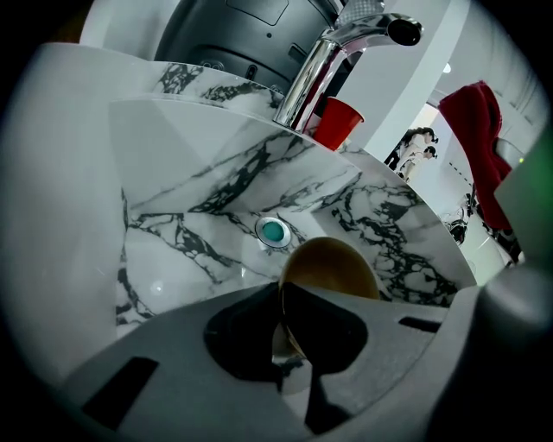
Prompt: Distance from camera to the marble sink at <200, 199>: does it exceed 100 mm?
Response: yes

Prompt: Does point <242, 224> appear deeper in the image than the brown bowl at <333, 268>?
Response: yes

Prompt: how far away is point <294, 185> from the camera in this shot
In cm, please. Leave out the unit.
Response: 20.0

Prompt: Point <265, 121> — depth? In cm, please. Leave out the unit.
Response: 12.0

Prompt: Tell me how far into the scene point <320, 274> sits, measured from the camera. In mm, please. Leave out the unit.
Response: 140

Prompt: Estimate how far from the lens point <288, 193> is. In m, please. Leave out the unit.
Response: 0.210

